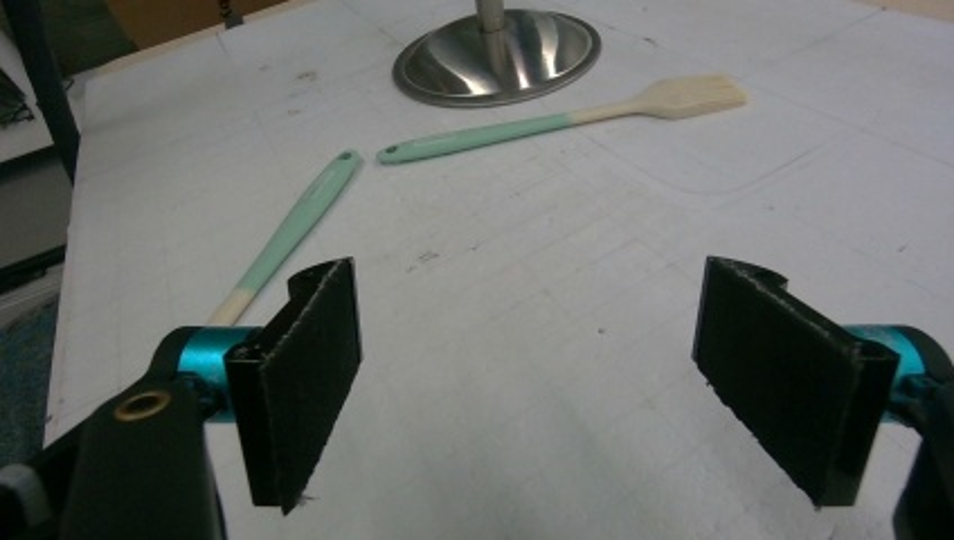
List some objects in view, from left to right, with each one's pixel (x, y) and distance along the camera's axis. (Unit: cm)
- green handled utensil: [325, 190], 25.8 cm
- round metal stand: [529, 55], 32.7 cm
- green handled utensil: [682, 97], 26.7 cm

